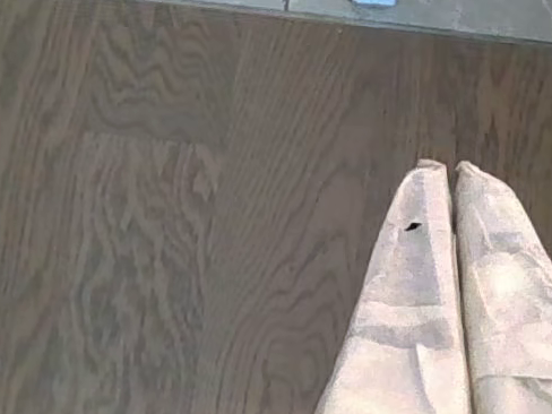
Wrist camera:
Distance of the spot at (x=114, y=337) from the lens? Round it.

68 cm

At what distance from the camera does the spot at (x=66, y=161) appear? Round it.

71 cm

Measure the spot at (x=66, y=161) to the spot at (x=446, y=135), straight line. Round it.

35 cm

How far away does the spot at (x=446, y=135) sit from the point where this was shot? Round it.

68 cm

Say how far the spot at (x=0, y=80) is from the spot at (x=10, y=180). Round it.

10 cm

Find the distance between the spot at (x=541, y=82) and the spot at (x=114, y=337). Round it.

46 cm

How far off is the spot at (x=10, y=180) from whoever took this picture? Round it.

71 cm

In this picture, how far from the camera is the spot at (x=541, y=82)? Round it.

68 cm

